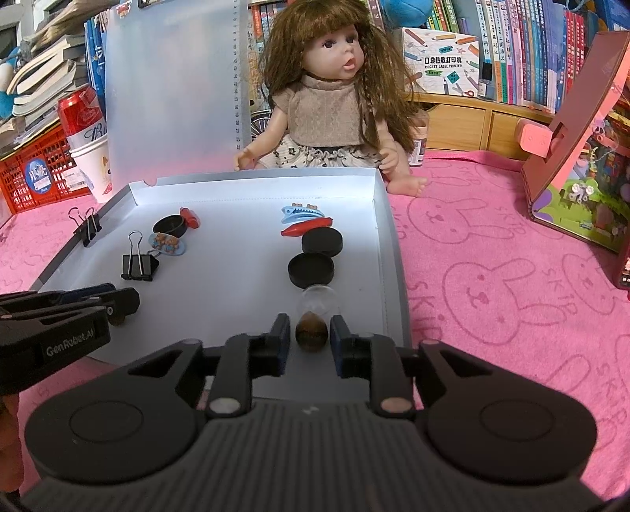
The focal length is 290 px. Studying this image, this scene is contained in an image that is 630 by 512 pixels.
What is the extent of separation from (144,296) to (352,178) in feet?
0.71

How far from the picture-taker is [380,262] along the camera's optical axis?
21.8 centimetres

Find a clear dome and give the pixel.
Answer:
(320,298)

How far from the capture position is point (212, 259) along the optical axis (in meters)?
0.23

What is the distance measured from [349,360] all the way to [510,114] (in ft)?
1.47

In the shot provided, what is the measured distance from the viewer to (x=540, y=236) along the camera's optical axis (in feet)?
0.76

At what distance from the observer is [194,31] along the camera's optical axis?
279 millimetres

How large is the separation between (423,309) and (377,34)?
0.29 meters

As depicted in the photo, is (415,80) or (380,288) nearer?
(380,288)

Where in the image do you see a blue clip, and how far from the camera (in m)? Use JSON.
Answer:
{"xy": [301, 213], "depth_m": 0.258}

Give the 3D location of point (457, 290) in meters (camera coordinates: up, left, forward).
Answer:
(-0.029, -0.106, 0.194)

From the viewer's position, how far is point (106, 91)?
304 millimetres

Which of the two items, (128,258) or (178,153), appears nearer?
(128,258)

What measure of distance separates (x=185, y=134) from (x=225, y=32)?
0.14 m

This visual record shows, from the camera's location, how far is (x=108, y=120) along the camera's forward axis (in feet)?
1.04

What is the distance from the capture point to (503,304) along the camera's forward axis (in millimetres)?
178

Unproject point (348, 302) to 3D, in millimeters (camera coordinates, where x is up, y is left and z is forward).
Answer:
(-34, -24, 192)

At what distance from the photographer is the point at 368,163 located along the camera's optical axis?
1.088ft

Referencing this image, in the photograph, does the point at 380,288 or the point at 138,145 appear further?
the point at 138,145
